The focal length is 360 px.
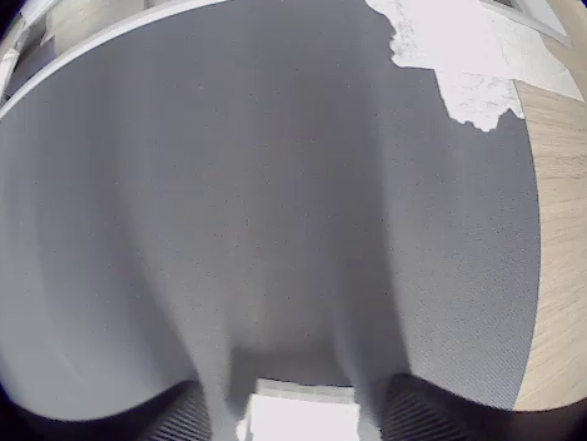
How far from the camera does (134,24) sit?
0.257ft

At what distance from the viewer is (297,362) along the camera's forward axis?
0.078 m

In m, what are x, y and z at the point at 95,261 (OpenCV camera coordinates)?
(-0.054, 0.012, 0.079)

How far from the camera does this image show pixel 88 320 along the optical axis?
0.259 ft

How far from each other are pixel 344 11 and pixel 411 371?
0.316 ft

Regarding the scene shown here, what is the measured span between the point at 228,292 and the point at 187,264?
12 mm

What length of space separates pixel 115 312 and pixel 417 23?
11.5 centimetres

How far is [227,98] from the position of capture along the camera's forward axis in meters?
0.078

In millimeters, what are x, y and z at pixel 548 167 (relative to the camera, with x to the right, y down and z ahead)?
(78, -16, 78)

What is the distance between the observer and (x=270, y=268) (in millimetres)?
78

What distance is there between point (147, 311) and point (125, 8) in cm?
20.9

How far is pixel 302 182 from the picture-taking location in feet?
0.256

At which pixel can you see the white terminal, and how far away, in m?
(293, 426), 0.067 m

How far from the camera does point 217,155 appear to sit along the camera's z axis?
0.078 m

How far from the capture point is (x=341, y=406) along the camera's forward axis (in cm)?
6.7
